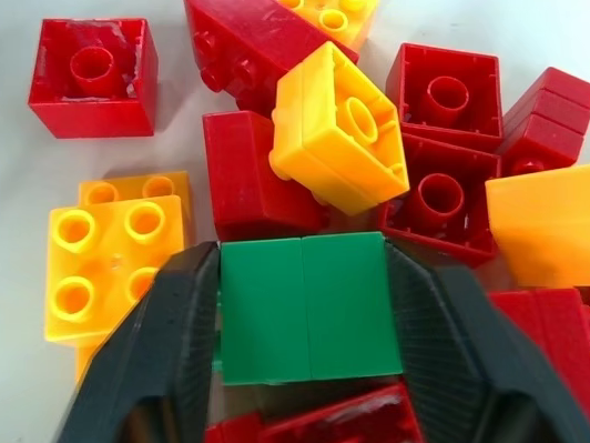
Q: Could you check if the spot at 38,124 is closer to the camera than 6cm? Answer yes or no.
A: No
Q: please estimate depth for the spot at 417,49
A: 13.2cm
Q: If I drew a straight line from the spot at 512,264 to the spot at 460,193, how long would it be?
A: 2.3cm
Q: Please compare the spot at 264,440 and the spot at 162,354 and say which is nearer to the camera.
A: The spot at 162,354
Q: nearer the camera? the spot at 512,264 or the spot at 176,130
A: The spot at 512,264
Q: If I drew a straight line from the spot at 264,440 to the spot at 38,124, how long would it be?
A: 12.0cm
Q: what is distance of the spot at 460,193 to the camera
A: 11.8cm
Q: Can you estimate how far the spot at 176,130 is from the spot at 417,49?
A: 7.9cm
